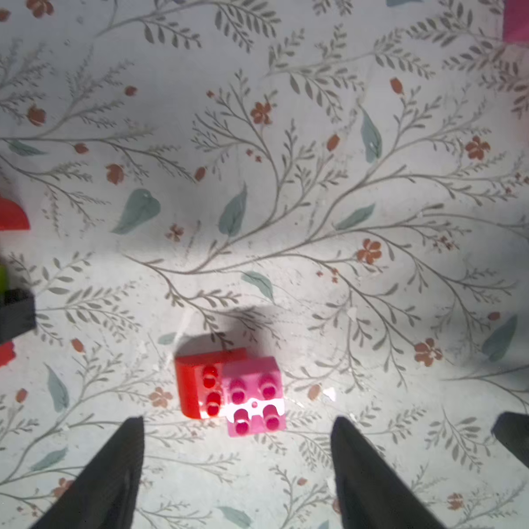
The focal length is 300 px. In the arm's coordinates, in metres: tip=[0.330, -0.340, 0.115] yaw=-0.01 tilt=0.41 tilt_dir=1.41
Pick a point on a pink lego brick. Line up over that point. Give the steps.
Pink lego brick: pixel (253, 390)
Going straight down, the gripper lands at: (223, 336)
Gap right in the picture ~ 0.014 m
Gap up in the picture ~ -0.016 m
Picture right, in the arm's axes = (cos(yaw), sin(yaw)) = (cos(-0.01), sin(-0.01)) = (1.000, -0.010)
Picture up, in the arm's axes = (-sin(yaw), cos(yaw)) = (0.010, 1.000)
Move = gap right * picture right + gap up * picture up = 0.014 * (1.000, -0.010) + (-0.016) * (0.010, 1.000) = (0.014, -0.016) m
Target = tip + move = (0.330, -0.340) + (0.014, -0.016) = (0.344, -0.356) m
Distance to move = sqrt(0.014**2 + (-0.016)**2) = 0.021 m
Lined up before the move (within 0.02 m)? 0.021 >= 0.02, so no
